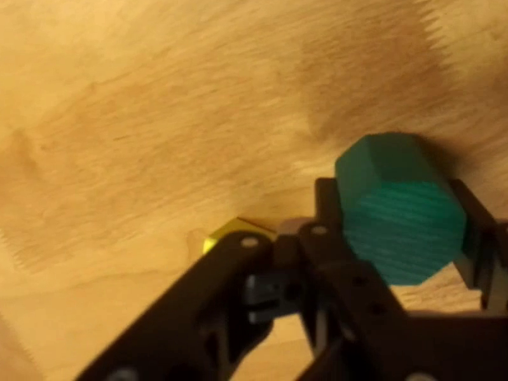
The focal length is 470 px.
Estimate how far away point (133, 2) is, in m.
0.193
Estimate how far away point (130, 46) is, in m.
0.201
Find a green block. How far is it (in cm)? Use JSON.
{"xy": [403, 213], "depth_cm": 14.0}
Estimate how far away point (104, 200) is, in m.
0.240
